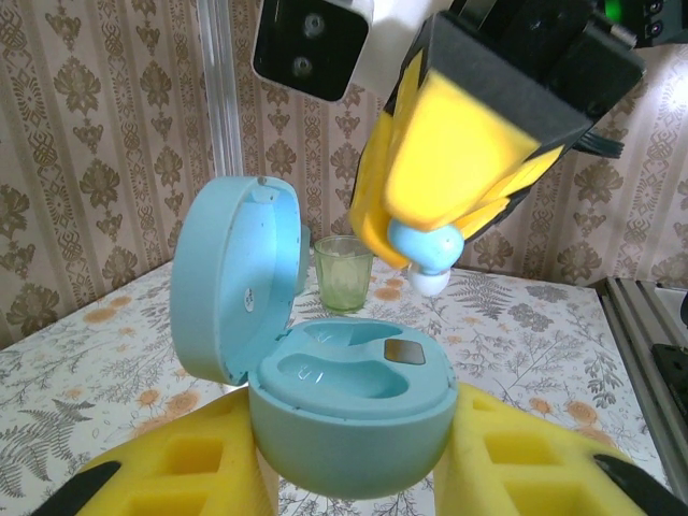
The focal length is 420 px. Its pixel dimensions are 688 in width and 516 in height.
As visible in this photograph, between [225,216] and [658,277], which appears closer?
[225,216]

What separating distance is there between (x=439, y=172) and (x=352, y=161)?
2.294 ft

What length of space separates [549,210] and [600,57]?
2.033ft

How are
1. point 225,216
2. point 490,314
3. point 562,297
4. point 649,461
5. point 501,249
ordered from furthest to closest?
1. point 501,249
2. point 562,297
3. point 490,314
4. point 649,461
5. point 225,216

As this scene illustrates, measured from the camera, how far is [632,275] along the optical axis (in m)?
0.684

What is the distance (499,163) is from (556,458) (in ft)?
0.217

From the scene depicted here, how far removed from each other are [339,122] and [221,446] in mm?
747

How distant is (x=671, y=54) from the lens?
1.862 ft

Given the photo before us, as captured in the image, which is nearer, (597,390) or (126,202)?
(597,390)

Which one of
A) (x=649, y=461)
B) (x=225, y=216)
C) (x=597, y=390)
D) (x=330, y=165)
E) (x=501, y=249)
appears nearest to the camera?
(x=225, y=216)

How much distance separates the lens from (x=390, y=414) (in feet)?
0.230

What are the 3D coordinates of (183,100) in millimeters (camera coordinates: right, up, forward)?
(-296, 285, 750)

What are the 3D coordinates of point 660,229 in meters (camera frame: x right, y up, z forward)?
(0.487, 0.045, 0.645)

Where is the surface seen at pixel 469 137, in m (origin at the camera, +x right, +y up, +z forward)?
(0.030, 0.030, 0.103)

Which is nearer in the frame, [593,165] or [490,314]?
[490,314]

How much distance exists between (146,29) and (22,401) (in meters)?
0.559

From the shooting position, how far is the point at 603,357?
0.496m

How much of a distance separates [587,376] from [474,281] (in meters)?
0.249

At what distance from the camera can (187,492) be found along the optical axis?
61 mm

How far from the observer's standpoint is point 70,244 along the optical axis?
23.06 inches

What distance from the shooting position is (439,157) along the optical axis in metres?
0.104

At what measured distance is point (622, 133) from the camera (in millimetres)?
619

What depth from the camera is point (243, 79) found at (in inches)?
31.54
